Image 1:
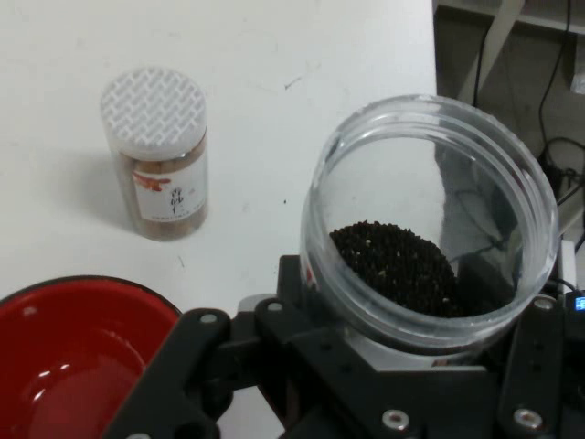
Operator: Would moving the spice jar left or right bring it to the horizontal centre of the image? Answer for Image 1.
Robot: right
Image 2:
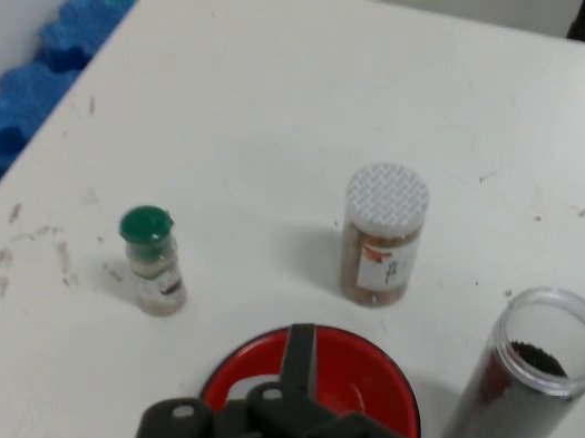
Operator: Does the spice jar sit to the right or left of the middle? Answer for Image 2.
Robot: right
